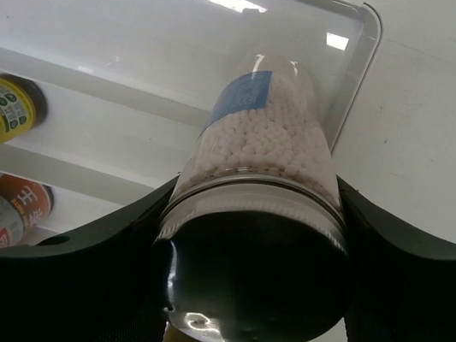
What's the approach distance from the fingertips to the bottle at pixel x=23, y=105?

81 mm.

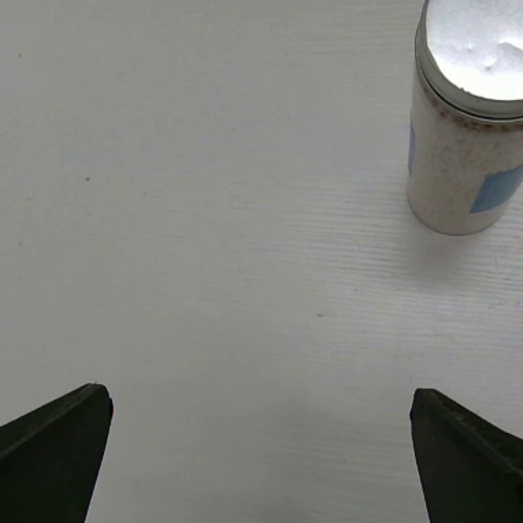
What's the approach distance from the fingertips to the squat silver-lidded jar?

94 mm.

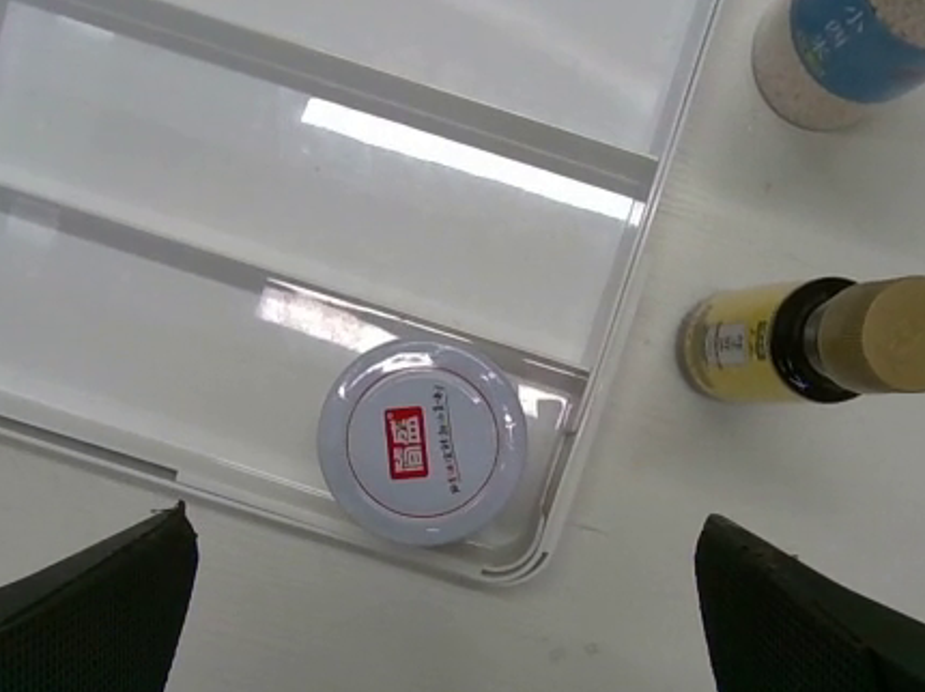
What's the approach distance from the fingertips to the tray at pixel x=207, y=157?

214 mm.

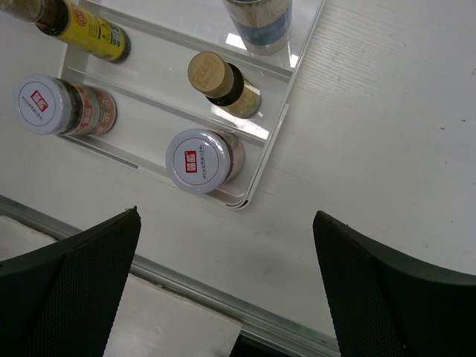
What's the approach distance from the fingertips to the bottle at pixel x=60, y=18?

201 mm.

